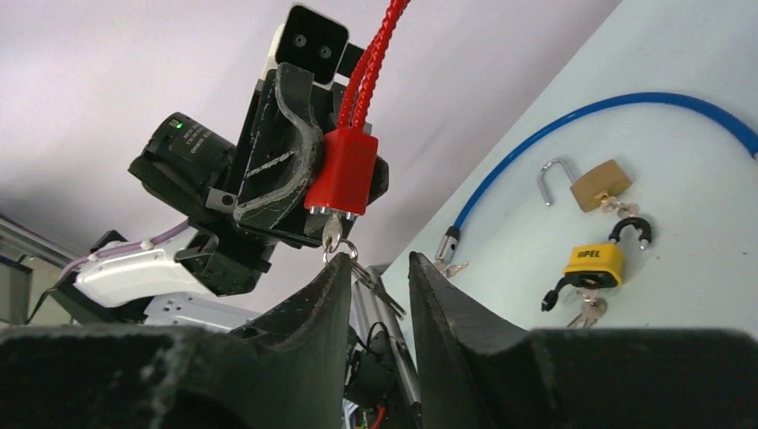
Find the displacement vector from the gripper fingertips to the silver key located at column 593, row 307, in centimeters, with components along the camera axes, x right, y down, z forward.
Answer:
20.2, 7.1, 21.5
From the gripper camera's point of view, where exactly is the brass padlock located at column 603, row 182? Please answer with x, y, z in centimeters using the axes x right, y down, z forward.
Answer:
24.9, -3.8, 42.9
